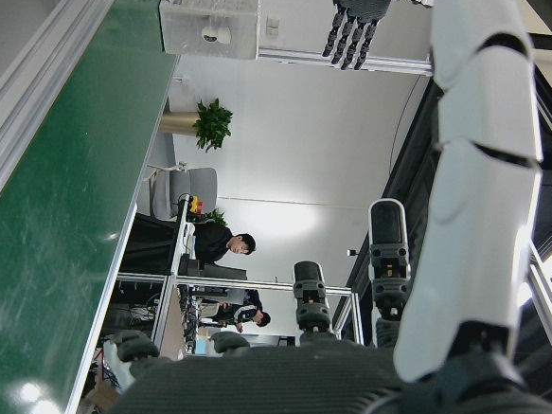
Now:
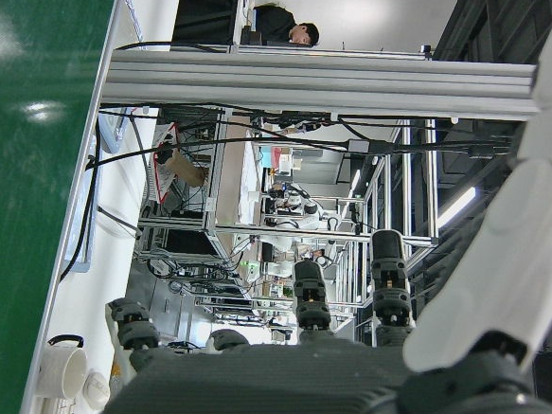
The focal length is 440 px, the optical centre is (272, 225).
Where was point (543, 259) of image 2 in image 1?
moved
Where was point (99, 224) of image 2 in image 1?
out of view
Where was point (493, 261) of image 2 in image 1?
moved
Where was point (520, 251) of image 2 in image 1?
moved
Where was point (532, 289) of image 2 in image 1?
moved
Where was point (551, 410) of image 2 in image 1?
on the gripper
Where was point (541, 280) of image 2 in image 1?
moved
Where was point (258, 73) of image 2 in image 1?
out of view
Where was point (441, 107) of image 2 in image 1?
out of view
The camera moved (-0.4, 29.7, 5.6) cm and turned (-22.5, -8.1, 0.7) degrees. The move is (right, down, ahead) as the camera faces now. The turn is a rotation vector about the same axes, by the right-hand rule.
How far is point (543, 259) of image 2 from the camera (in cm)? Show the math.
Match in image 1: it moved, so can't triangulate
Estimated depth ≈ 7.7 cm
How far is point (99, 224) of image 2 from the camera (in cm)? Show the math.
Match in image 1: out of view, so can't triangulate
Estimated depth ≈ 96.8 cm
